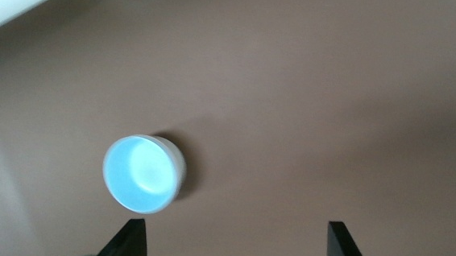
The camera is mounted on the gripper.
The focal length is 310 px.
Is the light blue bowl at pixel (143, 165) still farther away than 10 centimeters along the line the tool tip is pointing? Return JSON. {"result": true}
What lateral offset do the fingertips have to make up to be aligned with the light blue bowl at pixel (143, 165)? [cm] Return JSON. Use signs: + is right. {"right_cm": -18.2}
